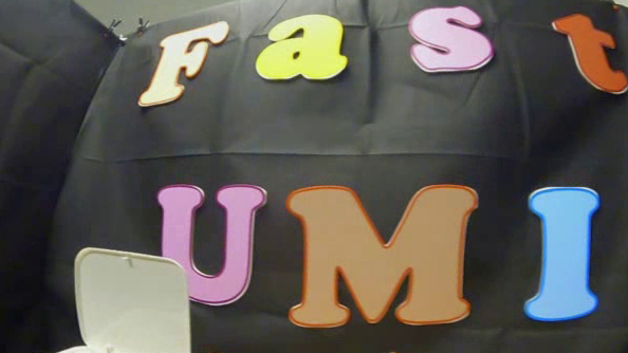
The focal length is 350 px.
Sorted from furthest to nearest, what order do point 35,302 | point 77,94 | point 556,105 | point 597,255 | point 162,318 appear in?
point 77,94 > point 35,302 > point 556,105 > point 597,255 > point 162,318

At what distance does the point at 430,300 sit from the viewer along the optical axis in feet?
1.760

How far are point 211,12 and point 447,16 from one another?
0.767 metres

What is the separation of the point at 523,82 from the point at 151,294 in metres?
0.810

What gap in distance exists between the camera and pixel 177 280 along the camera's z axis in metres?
0.393

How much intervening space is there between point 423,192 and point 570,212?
0.290 metres

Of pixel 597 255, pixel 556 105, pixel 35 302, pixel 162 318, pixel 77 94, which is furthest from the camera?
pixel 77 94

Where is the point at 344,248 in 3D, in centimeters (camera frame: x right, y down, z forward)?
(5.5, 14.5, 61.1)

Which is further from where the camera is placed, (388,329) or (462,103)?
(462,103)

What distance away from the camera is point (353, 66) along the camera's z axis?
772 mm

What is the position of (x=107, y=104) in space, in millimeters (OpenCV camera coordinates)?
(-699, -316, 1033)

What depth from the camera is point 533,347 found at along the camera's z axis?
0.449m

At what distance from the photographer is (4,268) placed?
2.050 ft

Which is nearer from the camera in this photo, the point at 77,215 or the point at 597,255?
the point at 597,255

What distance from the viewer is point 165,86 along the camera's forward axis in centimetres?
95.8

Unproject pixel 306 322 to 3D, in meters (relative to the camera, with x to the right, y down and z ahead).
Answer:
(-0.013, 0.302, 0.587)

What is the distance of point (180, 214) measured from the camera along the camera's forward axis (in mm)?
745

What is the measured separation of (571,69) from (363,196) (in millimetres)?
613

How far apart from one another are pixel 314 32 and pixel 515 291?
812 millimetres

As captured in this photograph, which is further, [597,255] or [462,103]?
[462,103]

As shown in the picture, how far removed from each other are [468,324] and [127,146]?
3.209 feet

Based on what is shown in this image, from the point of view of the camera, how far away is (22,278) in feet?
2.240

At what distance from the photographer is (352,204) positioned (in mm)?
635
